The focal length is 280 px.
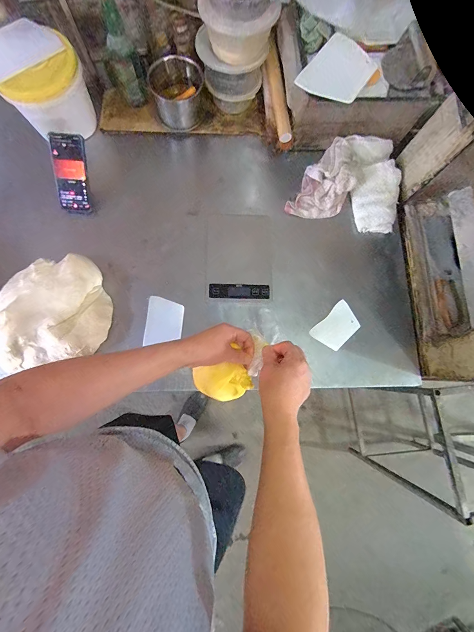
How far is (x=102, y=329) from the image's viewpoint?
2.049ft

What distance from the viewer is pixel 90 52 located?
715mm

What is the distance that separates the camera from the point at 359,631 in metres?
1.33

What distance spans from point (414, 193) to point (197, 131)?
601 mm

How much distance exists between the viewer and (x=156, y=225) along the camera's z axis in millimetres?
737

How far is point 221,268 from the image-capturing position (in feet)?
2.26

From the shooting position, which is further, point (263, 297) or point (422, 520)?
point (422, 520)

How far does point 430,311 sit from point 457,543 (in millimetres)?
1583

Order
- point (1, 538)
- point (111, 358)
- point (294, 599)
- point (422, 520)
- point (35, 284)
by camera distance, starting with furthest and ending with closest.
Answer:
point (422, 520), point (35, 284), point (111, 358), point (294, 599), point (1, 538)

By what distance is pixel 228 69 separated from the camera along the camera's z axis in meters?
0.69

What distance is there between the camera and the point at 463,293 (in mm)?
660

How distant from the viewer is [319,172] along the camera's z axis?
733 mm

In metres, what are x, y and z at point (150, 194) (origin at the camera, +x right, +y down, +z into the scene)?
(-0.233, -0.330, 0.763)

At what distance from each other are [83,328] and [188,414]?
924 millimetres

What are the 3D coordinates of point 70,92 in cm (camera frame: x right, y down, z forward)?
(-39.1, -52.5, 66.4)

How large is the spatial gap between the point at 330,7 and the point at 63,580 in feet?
3.41

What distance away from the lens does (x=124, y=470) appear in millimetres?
343

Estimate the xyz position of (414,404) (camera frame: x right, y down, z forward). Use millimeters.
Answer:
(913, 454, 1450)

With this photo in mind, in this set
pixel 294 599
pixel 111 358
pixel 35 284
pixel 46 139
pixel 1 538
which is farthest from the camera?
pixel 46 139

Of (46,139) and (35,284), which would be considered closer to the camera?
(35,284)

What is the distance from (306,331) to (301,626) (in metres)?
0.49

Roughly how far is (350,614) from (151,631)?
1827mm

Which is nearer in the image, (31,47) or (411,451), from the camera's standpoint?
(31,47)
